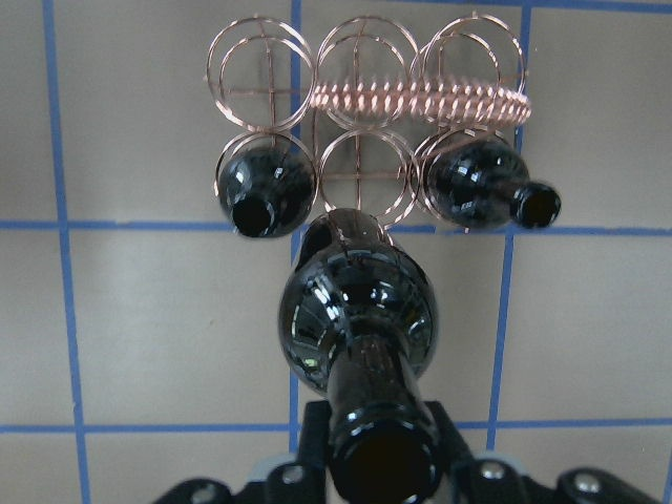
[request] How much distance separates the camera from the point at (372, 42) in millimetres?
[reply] about 492 millimetres
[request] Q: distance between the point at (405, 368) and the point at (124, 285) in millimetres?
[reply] about 454 millimetres
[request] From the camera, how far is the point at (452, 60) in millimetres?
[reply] about 500 millimetres
